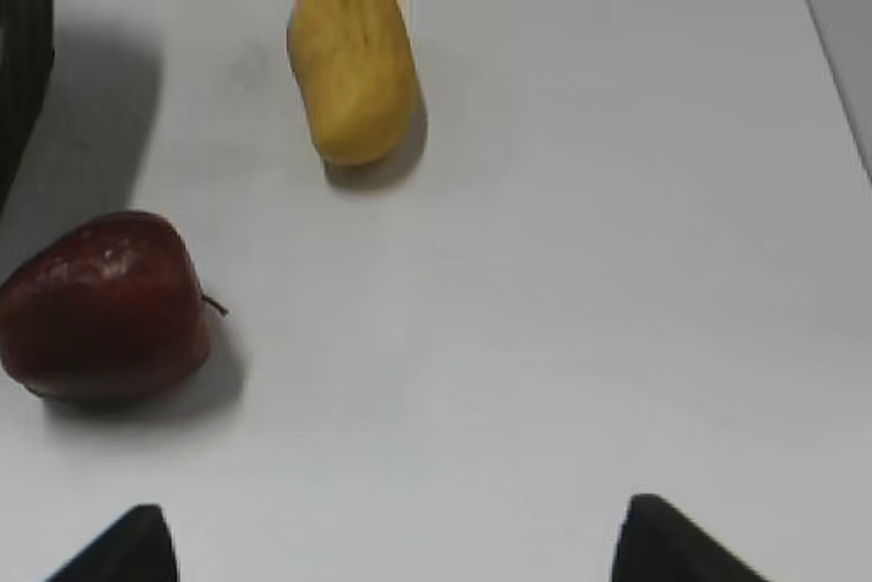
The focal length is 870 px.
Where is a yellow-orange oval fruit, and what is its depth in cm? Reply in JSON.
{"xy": [352, 76], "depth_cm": 39.0}
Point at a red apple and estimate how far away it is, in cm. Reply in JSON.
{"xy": [103, 306], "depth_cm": 30.8}
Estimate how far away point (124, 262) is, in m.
0.310
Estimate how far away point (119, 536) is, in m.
0.104
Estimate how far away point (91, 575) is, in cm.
9.5
